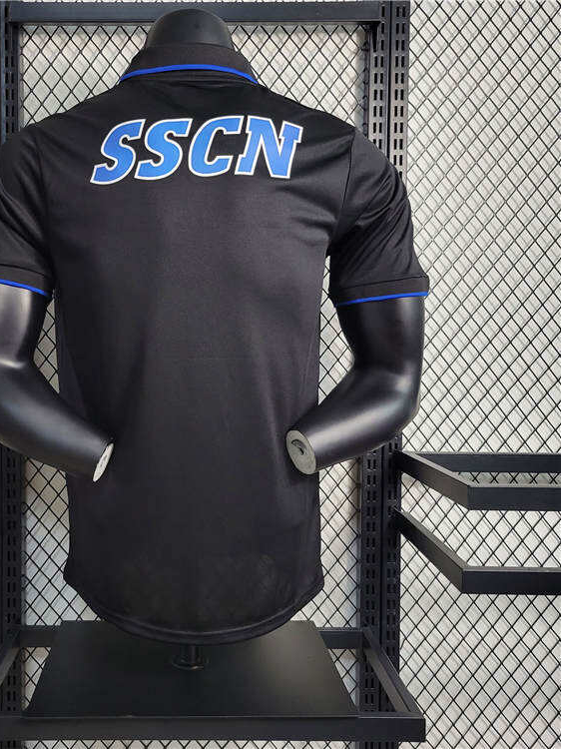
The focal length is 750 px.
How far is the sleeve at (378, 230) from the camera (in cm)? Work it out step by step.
Endpoints: (358, 132), (376, 301)
True span ~ 22.4 cm
Span in pixels = sqrt((376 - 358)**2 + (301 - 132)**2) = 170 px
Distance = focal length * true span / span in pixels = 750 * 22.4 / 170 = 98.8 cm
